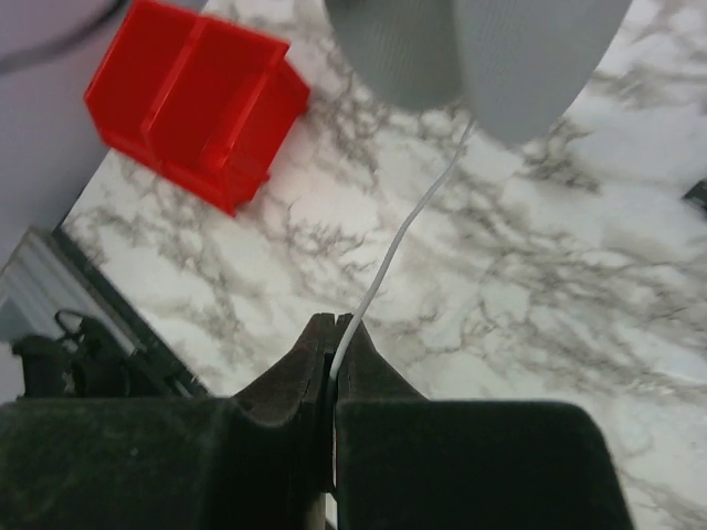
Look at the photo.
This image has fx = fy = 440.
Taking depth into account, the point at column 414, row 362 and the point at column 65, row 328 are 45 centimeters apart.
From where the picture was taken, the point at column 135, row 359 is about 51 centimeters away.
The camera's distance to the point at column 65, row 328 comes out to 54 centimeters.
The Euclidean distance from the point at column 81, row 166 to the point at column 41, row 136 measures 7 centimeters.
